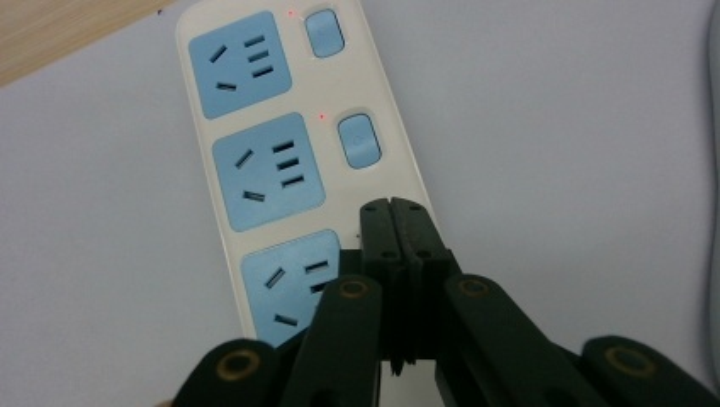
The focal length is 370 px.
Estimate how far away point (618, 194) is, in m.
0.134
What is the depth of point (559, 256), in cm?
13.4
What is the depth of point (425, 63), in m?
0.153
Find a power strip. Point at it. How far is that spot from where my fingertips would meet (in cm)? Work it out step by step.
Where the fingertips would meet: at (391, 228), depth ≈ 11.4 cm
Power strip: at (306, 150), depth ≈ 12.3 cm
Forward = object depth − fingertip depth = 12.3 − 11.4 = 0.9 cm
Right of the fingertips ≈ -2.7 cm
Down from the fingertips ≈ -2.5 cm
Total distance = √(forward² + right² + down²) = √(0.9² + (-2.7)² + (-2.5)²) = 3.8 cm
